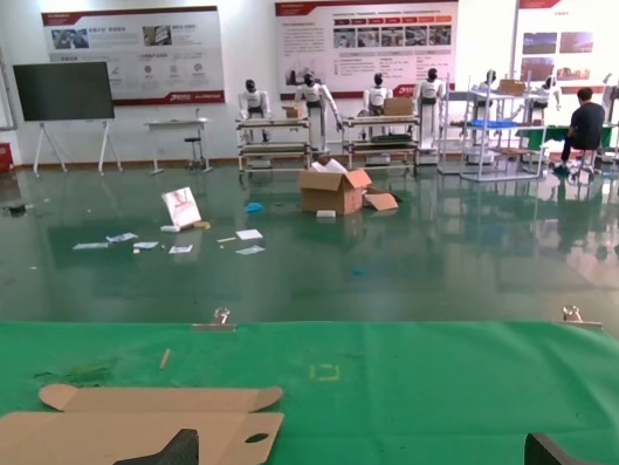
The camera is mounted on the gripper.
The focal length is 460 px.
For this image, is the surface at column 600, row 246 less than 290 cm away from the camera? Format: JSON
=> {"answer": false}
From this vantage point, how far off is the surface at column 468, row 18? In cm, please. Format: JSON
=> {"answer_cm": 660.1}
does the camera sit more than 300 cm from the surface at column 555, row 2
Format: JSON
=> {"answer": true}
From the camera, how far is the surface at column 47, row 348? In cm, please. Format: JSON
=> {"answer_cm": 72.7}
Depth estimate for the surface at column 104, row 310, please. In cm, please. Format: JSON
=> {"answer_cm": 288.2}
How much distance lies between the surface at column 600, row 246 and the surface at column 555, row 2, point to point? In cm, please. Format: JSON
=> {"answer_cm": 419.3}
